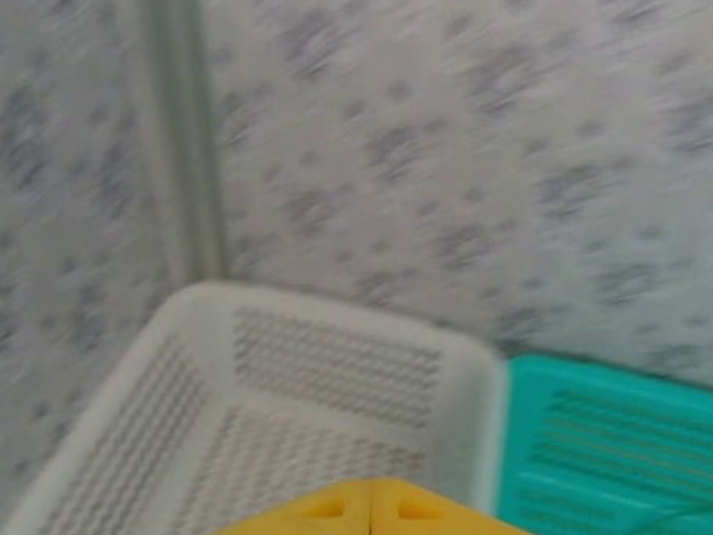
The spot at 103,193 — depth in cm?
Depth: 37.6 centimeters.

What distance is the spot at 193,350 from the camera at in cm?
49.6 centimeters.

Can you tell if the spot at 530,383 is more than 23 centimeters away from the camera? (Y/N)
Y

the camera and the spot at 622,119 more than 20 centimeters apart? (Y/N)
Y

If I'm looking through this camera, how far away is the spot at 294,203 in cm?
Roughly 46.3 centimeters from the viewpoint.

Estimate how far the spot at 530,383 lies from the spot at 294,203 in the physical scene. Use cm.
Roughly 21.7 centimeters.

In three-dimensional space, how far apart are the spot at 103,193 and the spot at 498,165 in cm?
They're about 24.5 centimeters apart.

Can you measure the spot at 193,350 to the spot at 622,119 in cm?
~35.0 centimeters

